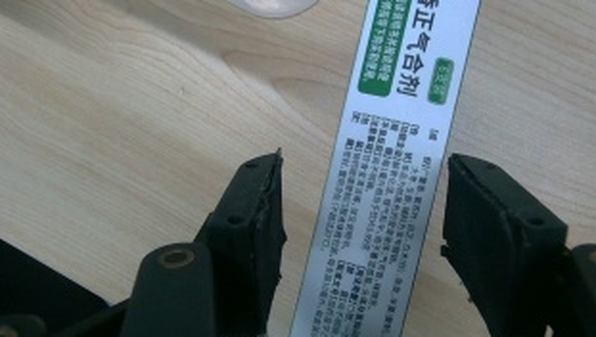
1. Between the surface at x=368, y=90 and the surface at x=246, y=83, what's the distance? I need it in centimeters. Roughly is fine. Spell it out.
Eleven centimetres
2. Between the surface at x=173, y=175 and the surface at x=48, y=4, what's the distance? I need it in centimeters. Roughly is fine. Spell it out.
Eleven centimetres
3. Between the surface at x=104, y=133 and the surface at x=102, y=244, what's the distance? I need it in centimeters. Roughly is fine. Spell it out.
Six centimetres
4. Camera distance of the surface at x=173, y=175? I need it in centimeters. Roughly is fine. Spell it out.
Twenty-one centimetres
5. What depth does the camera see the surface at x=104, y=133 at? I need it in centimeters. Roughly is fine. Spell it out.
Twenty-one centimetres
